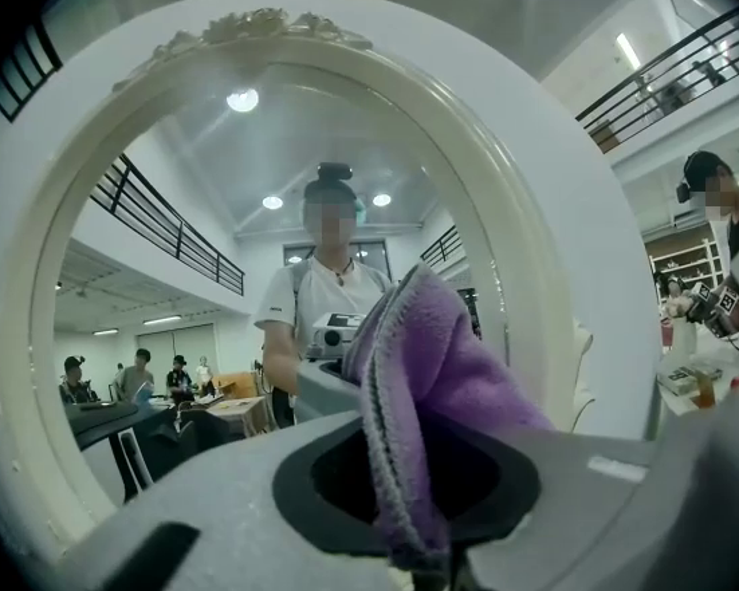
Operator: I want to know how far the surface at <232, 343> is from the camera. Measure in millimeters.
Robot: Estimated at 5145mm.
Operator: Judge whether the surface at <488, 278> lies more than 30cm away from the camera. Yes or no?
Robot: No
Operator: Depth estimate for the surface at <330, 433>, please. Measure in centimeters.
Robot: 7.0cm, roughly.
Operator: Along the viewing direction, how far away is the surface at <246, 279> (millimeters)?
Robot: About 5526mm from the camera.
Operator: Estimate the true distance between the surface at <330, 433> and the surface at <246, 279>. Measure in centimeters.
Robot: About 654.5cm.
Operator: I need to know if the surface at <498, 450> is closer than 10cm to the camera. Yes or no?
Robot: Yes
